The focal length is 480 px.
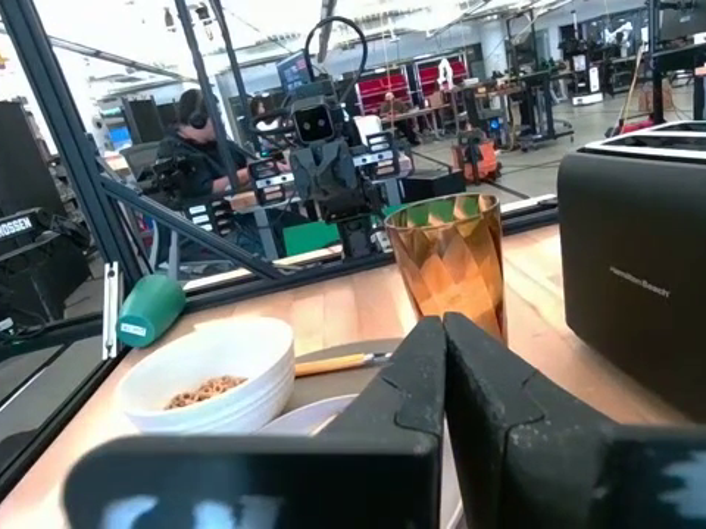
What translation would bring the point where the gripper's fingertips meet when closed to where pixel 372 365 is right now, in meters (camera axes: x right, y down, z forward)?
(0.002, 0.084, 0.380)

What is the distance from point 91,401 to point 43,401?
7.0cm

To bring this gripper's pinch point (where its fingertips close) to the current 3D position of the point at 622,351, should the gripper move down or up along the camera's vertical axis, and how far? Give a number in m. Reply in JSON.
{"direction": "down", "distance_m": 0.048}

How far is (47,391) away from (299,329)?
1.075ft

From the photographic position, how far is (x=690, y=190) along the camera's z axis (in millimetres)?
255

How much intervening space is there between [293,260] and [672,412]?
0.686 metres

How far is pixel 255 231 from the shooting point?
7.635 feet

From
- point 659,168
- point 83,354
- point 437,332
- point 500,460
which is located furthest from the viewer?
point 83,354

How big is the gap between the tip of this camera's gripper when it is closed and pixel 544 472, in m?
0.059

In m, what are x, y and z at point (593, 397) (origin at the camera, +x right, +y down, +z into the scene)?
(0.185, 0.102, 0.355)

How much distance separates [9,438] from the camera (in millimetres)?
537

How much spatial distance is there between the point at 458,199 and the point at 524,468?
0.361m

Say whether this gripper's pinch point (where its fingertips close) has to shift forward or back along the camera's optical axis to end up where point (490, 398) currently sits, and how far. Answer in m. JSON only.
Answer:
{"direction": "back", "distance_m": 0.041}

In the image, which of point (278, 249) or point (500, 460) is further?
point (278, 249)

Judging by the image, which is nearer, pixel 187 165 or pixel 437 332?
pixel 437 332

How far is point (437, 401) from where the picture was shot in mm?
66

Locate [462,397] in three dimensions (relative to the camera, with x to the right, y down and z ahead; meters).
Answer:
(0.019, 0.023, 0.082)

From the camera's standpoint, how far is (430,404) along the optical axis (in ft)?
0.215

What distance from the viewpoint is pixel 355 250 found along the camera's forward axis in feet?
2.584

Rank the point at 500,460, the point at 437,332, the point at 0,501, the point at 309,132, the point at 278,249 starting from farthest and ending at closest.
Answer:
the point at 278,249, the point at 309,132, the point at 0,501, the point at 437,332, the point at 500,460

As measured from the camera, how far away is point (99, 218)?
75.0 cm

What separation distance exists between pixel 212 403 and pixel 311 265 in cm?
48.8

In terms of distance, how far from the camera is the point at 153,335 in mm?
695

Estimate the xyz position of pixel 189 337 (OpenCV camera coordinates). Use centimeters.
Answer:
(-16.6, 7.4, 50.3)

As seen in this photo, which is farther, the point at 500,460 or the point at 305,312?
the point at 305,312

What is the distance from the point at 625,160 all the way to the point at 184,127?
93.62 inches

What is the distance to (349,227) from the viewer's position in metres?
0.771
